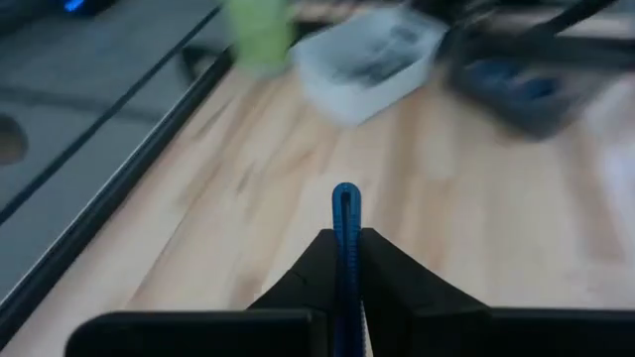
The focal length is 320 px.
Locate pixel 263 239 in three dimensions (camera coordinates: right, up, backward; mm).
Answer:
(-66, -68, -378)

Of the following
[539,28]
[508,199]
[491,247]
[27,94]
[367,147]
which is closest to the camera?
[491,247]

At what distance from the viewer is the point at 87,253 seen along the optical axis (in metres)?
0.381

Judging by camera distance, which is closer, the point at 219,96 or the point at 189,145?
the point at 189,145

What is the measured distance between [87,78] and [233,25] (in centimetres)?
277.0

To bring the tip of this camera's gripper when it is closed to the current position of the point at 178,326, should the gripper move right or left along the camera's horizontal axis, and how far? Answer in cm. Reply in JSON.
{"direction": "left", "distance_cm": 2.5}

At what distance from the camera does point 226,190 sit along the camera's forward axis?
428 millimetres

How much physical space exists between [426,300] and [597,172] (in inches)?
18.80

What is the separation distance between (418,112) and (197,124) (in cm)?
35.3

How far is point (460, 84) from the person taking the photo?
19.43 inches

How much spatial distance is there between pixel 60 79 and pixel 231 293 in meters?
3.202

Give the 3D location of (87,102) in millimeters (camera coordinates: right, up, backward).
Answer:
(-1740, 593, -2385)

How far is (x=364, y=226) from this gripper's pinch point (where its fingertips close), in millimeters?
273

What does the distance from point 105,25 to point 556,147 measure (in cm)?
402.9

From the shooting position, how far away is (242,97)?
1.832 feet

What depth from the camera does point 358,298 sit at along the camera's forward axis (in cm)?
9.8

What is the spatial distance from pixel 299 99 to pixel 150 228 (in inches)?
11.88

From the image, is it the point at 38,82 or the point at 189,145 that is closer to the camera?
the point at 189,145

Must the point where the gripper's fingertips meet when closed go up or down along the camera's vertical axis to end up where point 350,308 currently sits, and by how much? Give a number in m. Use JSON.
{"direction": "down", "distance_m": 0.020}

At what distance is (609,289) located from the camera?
0.311 m

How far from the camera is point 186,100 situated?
54.6cm

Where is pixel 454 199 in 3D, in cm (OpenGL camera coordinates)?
(16.5, -2.2, -39.2)

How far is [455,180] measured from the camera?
0.409 metres

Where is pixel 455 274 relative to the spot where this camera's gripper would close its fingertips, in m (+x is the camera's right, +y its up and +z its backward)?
(0.132, -0.077, -0.223)

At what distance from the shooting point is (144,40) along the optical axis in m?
2.936

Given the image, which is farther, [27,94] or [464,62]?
[27,94]

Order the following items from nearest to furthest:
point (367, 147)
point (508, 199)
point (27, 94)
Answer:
point (508, 199) → point (367, 147) → point (27, 94)
